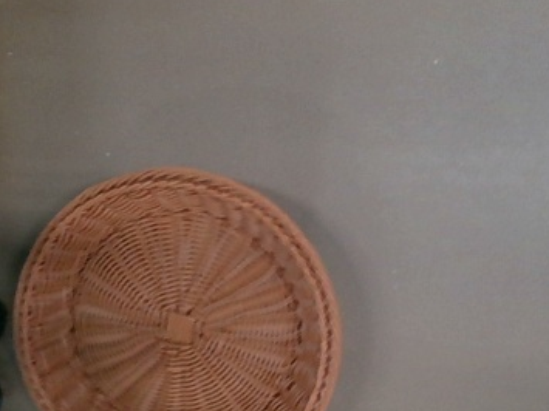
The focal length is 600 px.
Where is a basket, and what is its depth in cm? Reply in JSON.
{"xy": [178, 328], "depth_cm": 56.0}
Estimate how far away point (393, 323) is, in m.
0.555
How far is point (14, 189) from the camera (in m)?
0.576
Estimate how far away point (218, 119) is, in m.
0.540
